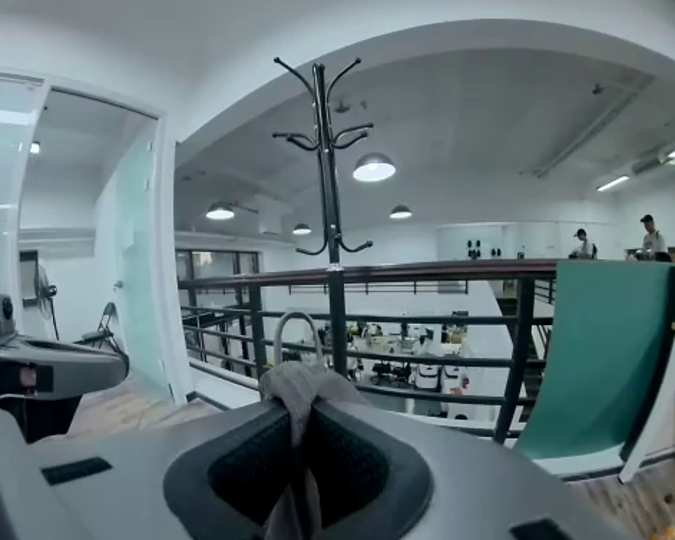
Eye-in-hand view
Q1. Does this frame include the cap? Answer yes or no.
A1. yes

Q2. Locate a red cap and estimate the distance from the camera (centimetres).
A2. not in this picture

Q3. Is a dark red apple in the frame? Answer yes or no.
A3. no

Q4. What's the distance from my viewpoint to the spot at (453, 185)?
A4. 482 cm

Q5. the depth at the spot at (383, 237)?
A5. 623 cm

